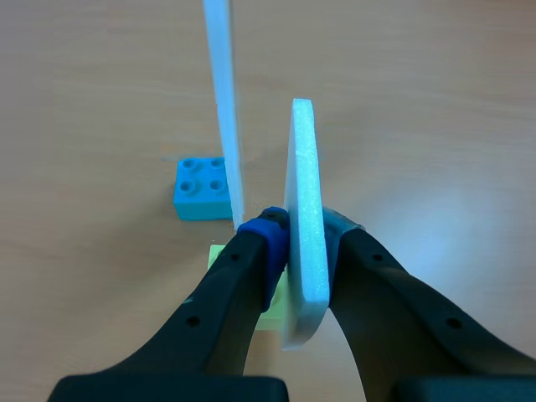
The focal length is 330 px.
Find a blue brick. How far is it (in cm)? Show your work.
Location: (202, 188)
Endpoints: (200, 157), (202, 220)
Span in pixels = √((202 - 200)² + (220 - 157)²) = 63 px
Real span ≈ 3.5 cm
Depth = focal length × real span / span in pixels = 330 × 3.5 / 63 = 18.3 cm
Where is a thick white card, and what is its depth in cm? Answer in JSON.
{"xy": [306, 218], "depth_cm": 9.5}
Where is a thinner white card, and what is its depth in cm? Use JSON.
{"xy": [222, 93], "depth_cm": 9.7}
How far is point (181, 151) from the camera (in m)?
0.22
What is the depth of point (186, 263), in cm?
17.9
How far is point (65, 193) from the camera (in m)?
0.20
